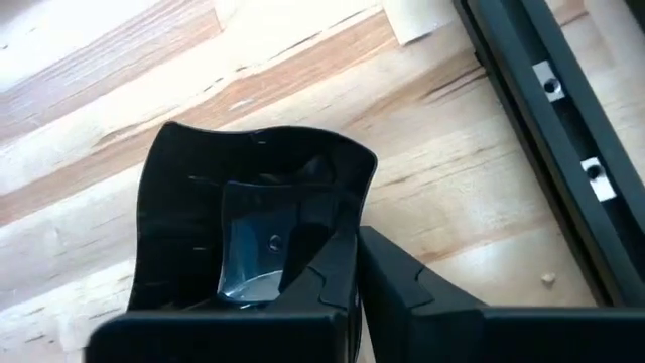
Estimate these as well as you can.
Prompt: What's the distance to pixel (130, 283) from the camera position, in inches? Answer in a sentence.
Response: I'd estimate 6.4 in.

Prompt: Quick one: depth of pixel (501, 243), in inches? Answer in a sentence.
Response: It's about 5.0 in away.

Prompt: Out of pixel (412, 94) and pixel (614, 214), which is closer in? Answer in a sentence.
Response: Pixel (614, 214) is nearer the lens.

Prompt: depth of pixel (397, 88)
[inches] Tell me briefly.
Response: 5.5 in.

